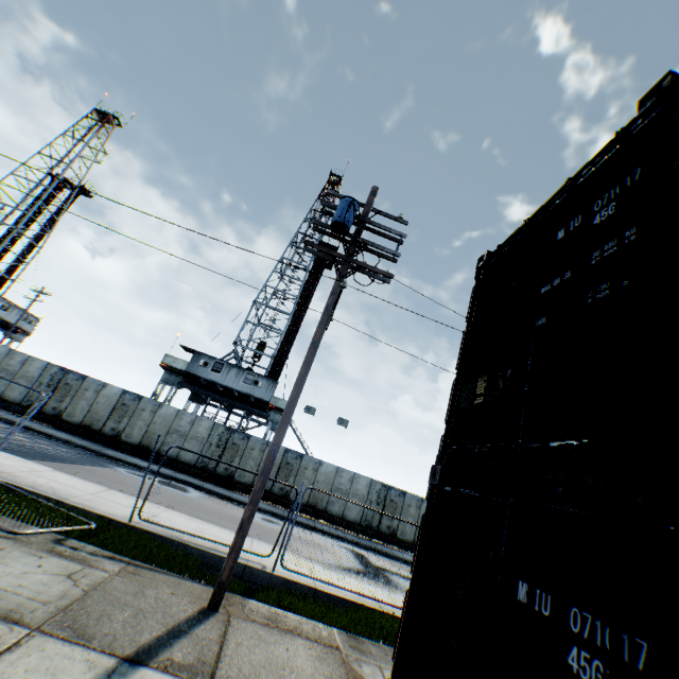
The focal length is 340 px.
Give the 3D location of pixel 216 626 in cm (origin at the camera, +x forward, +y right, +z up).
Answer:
(520, -188, -439)

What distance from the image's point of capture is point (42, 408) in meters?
20.6

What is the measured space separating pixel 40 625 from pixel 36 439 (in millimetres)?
16202

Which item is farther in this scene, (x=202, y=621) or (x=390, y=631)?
(x=390, y=631)

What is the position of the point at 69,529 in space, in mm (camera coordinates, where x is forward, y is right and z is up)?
(6691, -5322, -3753)

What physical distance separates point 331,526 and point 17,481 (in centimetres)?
1640

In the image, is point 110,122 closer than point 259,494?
No

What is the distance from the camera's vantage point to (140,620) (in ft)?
15.3

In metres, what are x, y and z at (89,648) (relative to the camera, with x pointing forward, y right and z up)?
(3.81, -2.81, -3.47)

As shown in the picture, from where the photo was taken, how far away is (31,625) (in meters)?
3.85

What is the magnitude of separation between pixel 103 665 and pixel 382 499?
2071 cm

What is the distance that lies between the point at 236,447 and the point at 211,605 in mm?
17007

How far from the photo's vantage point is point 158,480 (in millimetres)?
16828

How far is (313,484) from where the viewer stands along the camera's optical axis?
2192 centimetres

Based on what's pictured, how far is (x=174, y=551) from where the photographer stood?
8062mm

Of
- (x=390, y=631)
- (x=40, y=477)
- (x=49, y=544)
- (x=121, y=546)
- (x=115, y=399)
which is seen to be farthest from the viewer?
(x=115, y=399)

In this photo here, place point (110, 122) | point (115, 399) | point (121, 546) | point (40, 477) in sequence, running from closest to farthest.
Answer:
1. point (121, 546)
2. point (40, 477)
3. point (115, 399)
4. point (110, 122)

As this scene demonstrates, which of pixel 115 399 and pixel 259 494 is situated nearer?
pixel 259 494

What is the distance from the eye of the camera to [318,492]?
2181 centimetres

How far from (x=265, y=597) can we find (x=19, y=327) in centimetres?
4432

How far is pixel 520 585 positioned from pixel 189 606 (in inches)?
221

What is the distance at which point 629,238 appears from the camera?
7.91 feet

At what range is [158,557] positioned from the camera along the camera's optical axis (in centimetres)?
717
